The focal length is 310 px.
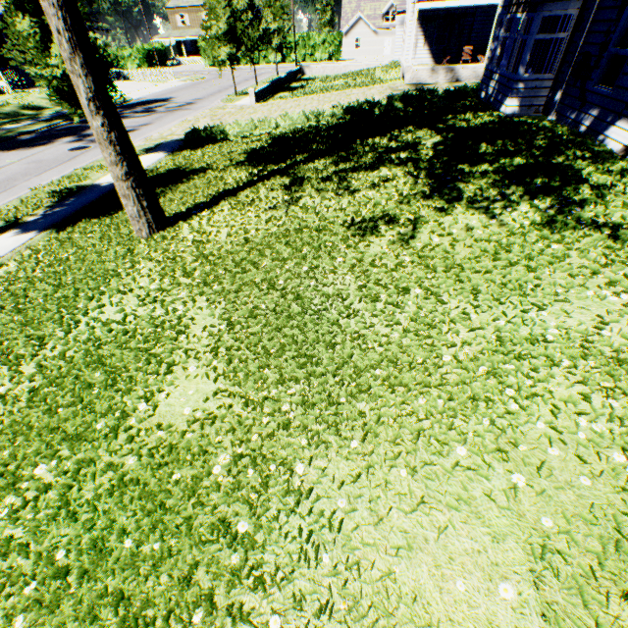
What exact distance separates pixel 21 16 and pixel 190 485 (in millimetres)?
15465

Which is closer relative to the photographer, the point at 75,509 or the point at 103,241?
the point at 75,509

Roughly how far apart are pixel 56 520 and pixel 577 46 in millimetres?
14929

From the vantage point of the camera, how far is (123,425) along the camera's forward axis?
3631 millimetres

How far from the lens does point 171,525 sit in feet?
8.89

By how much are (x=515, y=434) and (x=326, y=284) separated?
3066mm

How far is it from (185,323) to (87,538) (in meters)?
2.75

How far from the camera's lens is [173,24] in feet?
190

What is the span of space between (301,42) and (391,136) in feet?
169

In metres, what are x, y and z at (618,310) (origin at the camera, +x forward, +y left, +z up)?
(3.76, -3.65, 0.04)

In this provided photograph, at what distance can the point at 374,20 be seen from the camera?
2071 inches

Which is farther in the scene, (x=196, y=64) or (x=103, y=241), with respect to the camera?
(x=196, y=64)

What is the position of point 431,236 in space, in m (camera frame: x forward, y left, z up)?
(5.60, -2.09, 1.37)

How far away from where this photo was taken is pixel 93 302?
5844mm

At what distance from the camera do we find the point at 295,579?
234 cm

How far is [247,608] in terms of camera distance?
2258 millimetres

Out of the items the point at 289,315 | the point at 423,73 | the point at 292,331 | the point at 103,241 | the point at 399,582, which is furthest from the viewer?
the point at 423,73

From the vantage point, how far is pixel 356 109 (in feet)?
44.2

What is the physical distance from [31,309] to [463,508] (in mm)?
7566

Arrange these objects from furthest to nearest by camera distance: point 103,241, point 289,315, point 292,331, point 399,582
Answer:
point 103,241 → point 289,315 → point 292,331 → point 399,582

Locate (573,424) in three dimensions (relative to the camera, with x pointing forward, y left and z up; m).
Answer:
(2.89, -2.39, -1.02)

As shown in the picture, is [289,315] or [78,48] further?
[78,48]

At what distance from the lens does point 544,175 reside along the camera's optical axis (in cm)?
665
